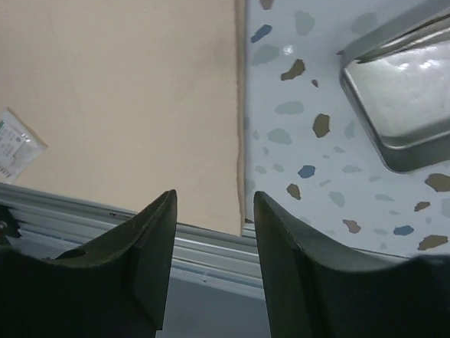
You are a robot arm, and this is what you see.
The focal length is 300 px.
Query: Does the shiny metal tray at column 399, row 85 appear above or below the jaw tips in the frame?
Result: above
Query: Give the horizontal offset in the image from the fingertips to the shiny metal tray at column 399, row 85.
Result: right 0.117 m
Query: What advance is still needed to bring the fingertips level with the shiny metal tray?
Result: approx. 0.076 m
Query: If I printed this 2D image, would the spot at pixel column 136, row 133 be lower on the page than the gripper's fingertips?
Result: no
